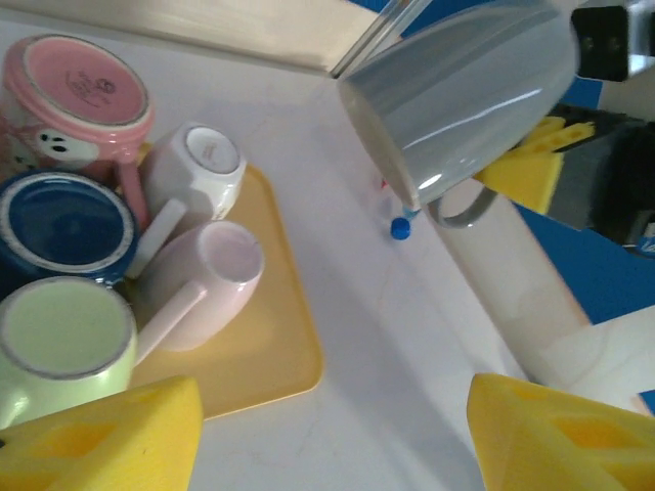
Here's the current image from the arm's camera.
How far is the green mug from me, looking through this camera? About 0.191 m
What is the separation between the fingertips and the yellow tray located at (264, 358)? About 0.299 m
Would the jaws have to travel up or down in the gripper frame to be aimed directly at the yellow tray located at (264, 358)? Down
